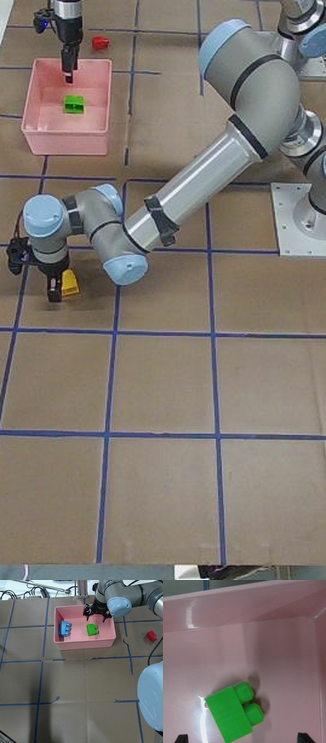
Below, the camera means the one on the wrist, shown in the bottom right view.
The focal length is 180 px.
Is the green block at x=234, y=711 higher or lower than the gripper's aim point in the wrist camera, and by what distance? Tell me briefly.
About 0.2cm up.
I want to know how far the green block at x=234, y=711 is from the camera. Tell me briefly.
Roughly 22.6cm.
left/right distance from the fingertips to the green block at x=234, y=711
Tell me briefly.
About 0.5cm to the left.
